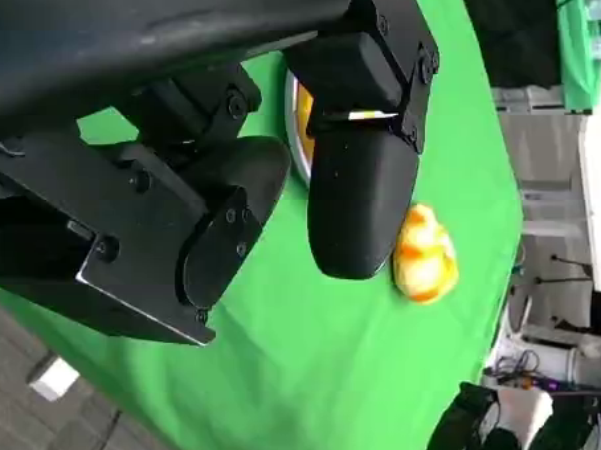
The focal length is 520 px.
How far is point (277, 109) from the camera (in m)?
0.392
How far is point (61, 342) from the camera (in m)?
0.300
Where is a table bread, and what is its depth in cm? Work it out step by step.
Position in the image: (424, 253)
Endpoints: (425, 205), (425, 303)
Size in pixels = 303 - 205 = 98 px
Real size ≈ 10.2 cm
Depth = focal length · real size / size in pixels = 520 · 10.2 / 98 = 54.1 cm
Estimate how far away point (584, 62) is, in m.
1.059
